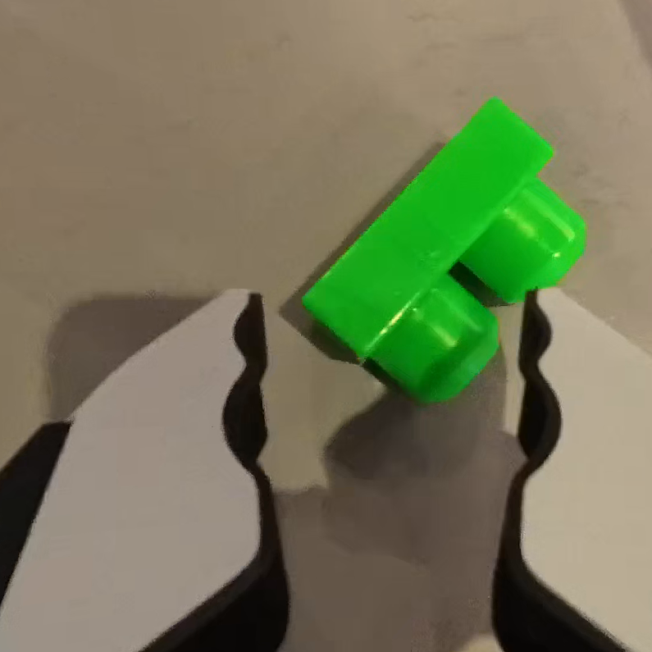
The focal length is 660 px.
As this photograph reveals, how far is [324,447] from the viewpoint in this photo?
168 millimetres

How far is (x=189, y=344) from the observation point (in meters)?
0.11

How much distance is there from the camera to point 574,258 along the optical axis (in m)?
0.15

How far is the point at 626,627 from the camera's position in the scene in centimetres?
6.2

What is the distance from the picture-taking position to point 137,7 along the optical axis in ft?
0.66

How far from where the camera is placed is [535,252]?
146 mm

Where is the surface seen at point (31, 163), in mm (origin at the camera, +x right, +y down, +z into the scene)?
(-80, -45, 196)

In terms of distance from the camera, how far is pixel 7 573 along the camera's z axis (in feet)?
0.24

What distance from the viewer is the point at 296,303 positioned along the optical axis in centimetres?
17.7

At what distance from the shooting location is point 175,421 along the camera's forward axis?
0.09 m
